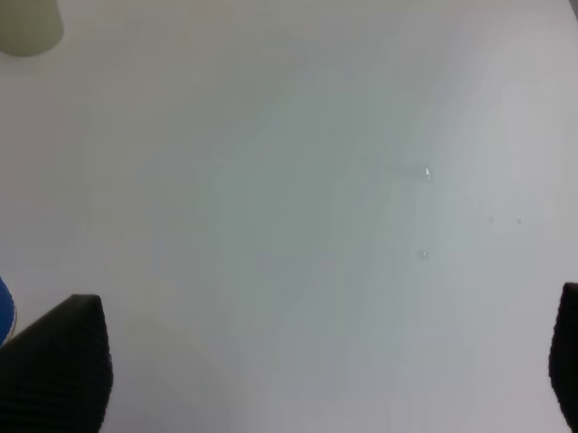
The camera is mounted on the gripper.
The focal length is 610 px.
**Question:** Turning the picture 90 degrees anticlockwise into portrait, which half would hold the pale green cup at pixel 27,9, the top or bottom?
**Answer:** bottom

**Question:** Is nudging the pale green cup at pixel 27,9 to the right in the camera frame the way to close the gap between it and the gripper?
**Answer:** yes

